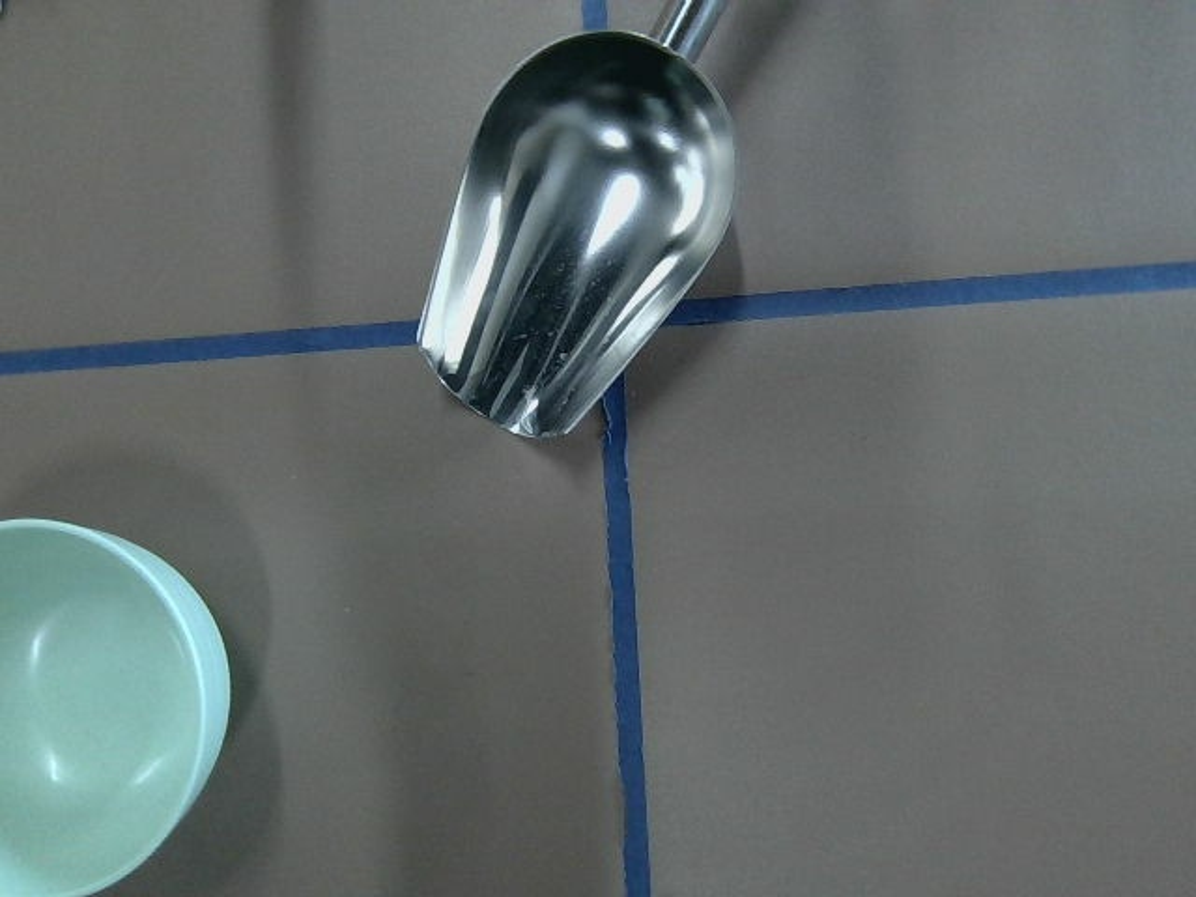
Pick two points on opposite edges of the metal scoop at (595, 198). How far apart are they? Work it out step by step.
Actual size ≈ 14.9 cm
Opposite edges: (524, 435), (644, 36)
Size in pixels = √((644 - 524)² + (435 - 36)²) = 417 px
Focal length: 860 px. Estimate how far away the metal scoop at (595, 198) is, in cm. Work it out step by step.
Depth = focal length × actual size / size in pixels = 860 × 14.9 / 417 = 30.7 cm
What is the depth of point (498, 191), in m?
0.319
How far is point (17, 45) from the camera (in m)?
0.378
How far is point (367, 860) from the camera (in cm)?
34.8
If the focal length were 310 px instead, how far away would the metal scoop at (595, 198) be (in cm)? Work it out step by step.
Depth = focal length × actual size / size in pixels = 310 × 14.9 / 417 = 11.1 cm
